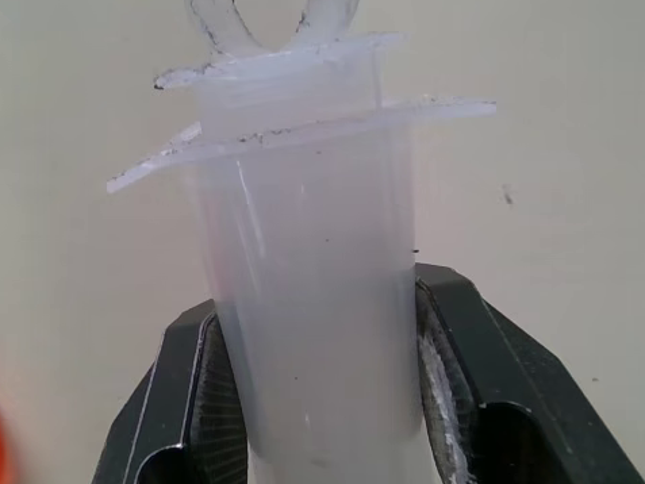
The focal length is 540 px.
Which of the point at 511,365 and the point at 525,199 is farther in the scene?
the point at 525,199

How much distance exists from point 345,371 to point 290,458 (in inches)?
0.70

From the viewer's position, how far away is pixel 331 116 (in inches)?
2.87

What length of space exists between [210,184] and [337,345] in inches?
1.16

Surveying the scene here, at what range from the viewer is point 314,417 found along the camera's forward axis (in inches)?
3.16

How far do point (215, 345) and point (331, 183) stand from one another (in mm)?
29

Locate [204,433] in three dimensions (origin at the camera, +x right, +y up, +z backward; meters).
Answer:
(-0.014, -0.024, -0.063)

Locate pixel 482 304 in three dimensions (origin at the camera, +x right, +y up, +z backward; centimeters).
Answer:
(2.1, -0.9, -7.3)

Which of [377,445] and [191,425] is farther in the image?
[377,445]

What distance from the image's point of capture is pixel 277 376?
3.10 inches

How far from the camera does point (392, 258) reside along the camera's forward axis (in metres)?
0.079

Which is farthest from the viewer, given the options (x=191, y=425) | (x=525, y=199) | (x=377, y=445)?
(x=525, y=199)

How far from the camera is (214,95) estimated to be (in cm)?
7.2

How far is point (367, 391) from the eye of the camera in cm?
8.0

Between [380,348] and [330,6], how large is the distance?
49 millimetres

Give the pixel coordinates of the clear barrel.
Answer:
(307, 283)

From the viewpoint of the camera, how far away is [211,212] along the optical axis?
7.6cm

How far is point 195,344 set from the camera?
0.073m
